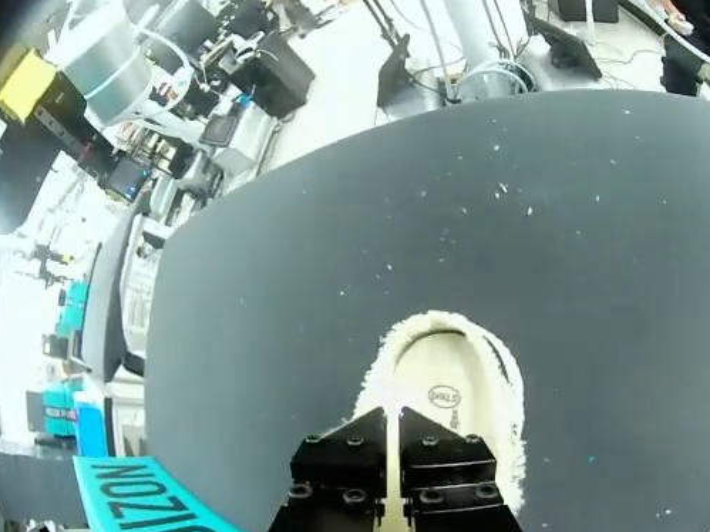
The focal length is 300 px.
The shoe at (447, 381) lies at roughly 12.4 centimetres from the camera.
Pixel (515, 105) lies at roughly 19.5 centimetres from the camera.
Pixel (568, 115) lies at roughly 16.8 centimetres from the camera.
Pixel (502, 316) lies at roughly 15.4 centimetres from the camera.
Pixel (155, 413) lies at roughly 35.4 centimetres from the camera.
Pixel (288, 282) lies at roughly 25.6 centimetres from the camera.
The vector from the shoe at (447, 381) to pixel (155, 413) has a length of 46.0 centimetres.
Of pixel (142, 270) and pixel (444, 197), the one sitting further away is pixel (142, 270).
